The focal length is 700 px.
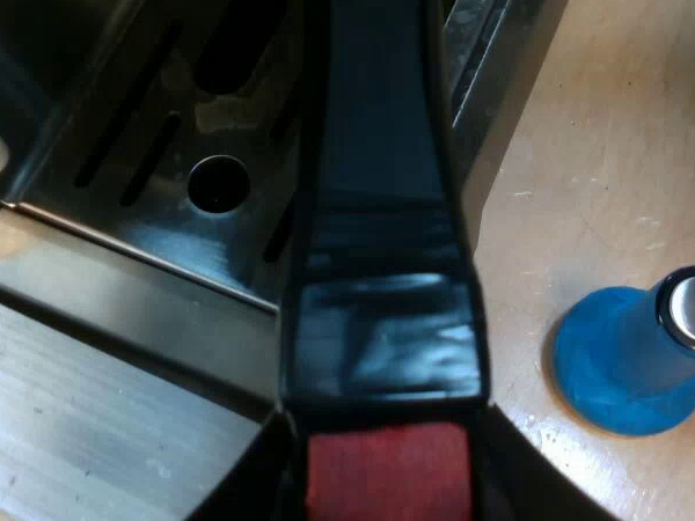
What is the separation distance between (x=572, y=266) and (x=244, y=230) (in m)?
0.124

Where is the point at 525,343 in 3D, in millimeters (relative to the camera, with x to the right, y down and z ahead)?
(63, 30, 249)

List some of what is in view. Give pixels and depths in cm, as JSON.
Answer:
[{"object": "blue tamper", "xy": [633, 359], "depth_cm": 20.5}, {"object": "wooden table", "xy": [592, 162], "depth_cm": 27.2}, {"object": "drip tray", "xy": [129, 185], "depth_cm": 21.6}]

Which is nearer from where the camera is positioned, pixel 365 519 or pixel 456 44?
pixel 365 519

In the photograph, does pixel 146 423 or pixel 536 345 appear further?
pixel 536 345

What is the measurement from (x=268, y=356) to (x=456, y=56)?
0.112 m

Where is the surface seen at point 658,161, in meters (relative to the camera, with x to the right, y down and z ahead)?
(0.119, -0.038, 0.270)

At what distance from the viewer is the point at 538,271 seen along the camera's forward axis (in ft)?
0.846

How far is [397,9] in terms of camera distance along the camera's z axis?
0.337ft

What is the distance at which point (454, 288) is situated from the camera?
8.9cm

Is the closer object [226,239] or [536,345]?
[226,239]

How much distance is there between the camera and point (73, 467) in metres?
0.193

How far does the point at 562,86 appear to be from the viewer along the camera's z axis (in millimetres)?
285

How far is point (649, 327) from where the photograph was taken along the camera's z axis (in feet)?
0.618

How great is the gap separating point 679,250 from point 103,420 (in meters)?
0.205

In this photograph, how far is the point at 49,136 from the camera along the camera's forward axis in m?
0.223

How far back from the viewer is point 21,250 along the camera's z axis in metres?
0.214
